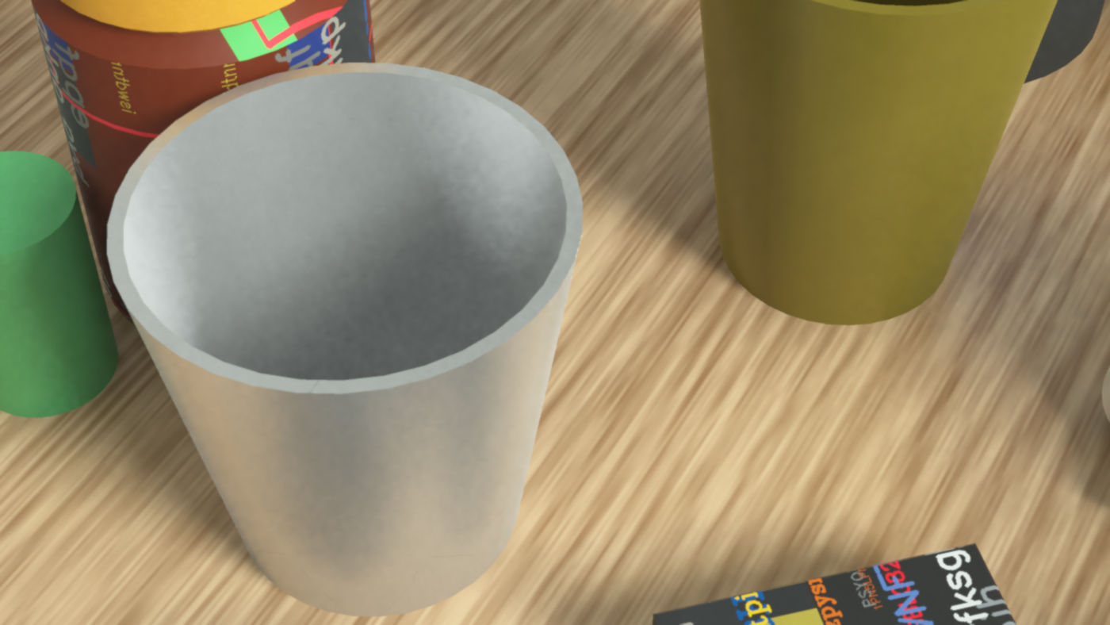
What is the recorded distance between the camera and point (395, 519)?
0.35 m

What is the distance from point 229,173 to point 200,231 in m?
0.01

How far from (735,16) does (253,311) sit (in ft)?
0.39

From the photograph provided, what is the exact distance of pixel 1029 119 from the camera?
494mm

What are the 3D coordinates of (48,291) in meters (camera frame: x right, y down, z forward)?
(-0.109, -0.005, 0.399)

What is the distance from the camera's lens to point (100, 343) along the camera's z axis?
0.42 m

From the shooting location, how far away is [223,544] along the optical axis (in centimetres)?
40.0

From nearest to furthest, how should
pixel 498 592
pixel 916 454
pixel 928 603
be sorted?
pixel 928 603 → pixel 498 592 → pixel 916 454

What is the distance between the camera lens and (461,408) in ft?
1.08

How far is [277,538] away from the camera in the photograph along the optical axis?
36.6cm

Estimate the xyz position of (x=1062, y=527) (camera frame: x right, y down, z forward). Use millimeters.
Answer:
(110, 47, 402)

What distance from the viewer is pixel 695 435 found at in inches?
16.54

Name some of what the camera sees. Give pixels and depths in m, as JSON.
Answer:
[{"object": "cup", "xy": [349, 283], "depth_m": 0.404}]

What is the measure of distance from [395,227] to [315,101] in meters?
0.04

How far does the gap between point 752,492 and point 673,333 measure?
50 mm

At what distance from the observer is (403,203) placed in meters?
0.39

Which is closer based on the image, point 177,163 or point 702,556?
point 177,163

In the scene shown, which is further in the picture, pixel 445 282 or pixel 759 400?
pixel 759 400
